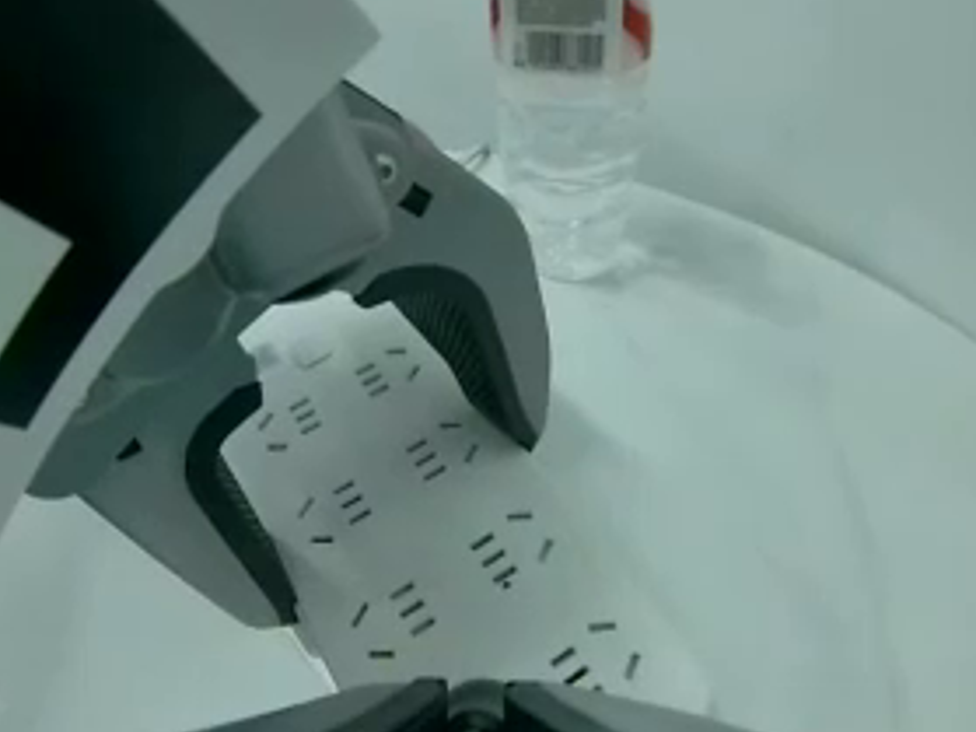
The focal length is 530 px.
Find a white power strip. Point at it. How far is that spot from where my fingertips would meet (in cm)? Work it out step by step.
Where the fingertips would meet: pixel (452, 677), depth ≈ 10.7 cm
White power strip: pixel (432, 548), depth ≈ 16.6 cm
Forward = object depth − fingertip depth = 16.6 − 10.7 = 5.9 cm
Right of the fingertips ≈ -1.0 cm
Down from the fingertips ≈ -1.5 cm
Straight-line distance = √(forward² + right² + down²) = √(5.9² + (-1.0)² + (-1.5)²) = 6.2 cm
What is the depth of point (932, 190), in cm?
20.4
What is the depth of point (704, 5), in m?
0.230
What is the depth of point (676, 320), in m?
0.248
